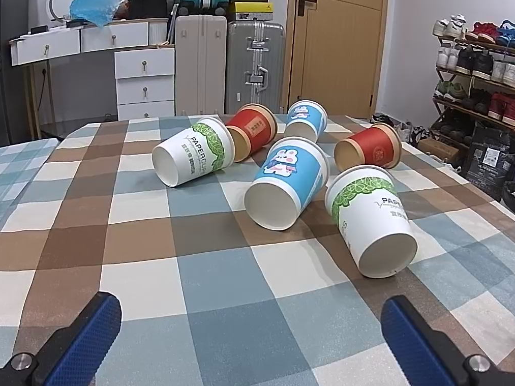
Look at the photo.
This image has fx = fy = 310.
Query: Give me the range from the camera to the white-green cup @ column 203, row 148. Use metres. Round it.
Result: 0.37m
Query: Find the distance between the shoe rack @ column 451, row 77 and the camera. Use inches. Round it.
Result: 71in
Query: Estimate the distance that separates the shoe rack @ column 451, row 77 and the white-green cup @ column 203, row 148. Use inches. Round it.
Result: 90in
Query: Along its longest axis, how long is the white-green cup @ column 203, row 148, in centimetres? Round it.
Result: 11cm
